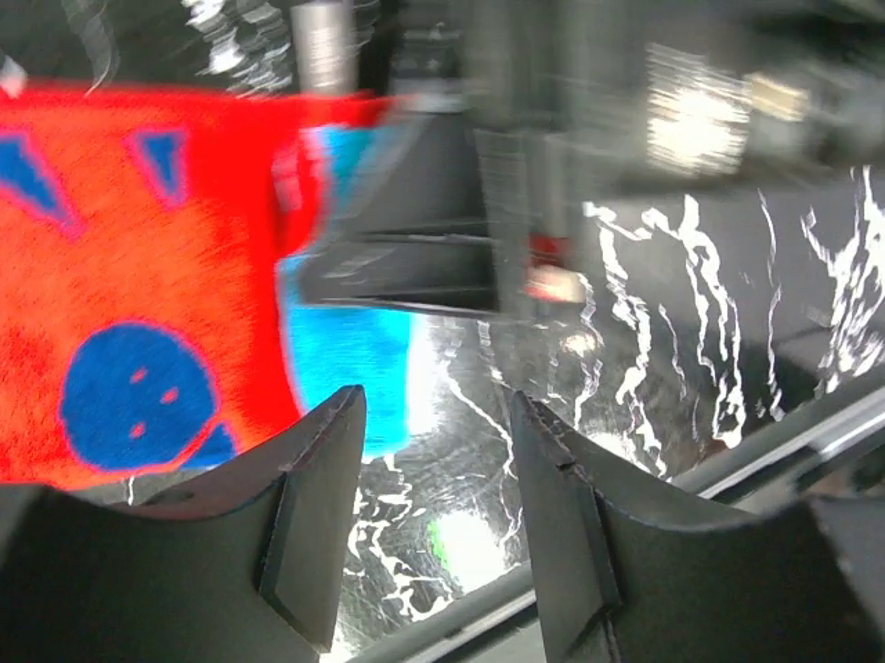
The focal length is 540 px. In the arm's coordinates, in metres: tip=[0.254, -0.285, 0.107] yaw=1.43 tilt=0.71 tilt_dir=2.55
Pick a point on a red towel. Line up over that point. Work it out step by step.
Red towel: pixel (145, 234)
Going straight down, the gripper lands at: (380, 347)
Offset right in the picture ≈ -0.078 m
Offset up in the picture ≈ 0.044 m
Picture right, in the arm's axes = (cos(yaw), sin(yaw)) = (cos(1.43), sin(1.43)) = (0.140, 0.990)
Picture up, in the arm's axes = (-sin(yaw), cos(yaw)) = (-0.990, 0.140)
Move = offset right × picture right + offset up × picture up = -0.078 × (0.140, 0.990) + 0.044 × (-0.990, 0.140) = (-0.054, -0.071) m
Target = tip + move = (0.254, -0.285) + (-0.054, -0.071) = (0.200, -0.356) m
Length of the move = √((-0.054)² + (-0.071)²) = 0.089 m
Lined up before the move (within 0.02 m)? 0.089 ≥ 0.02, so no
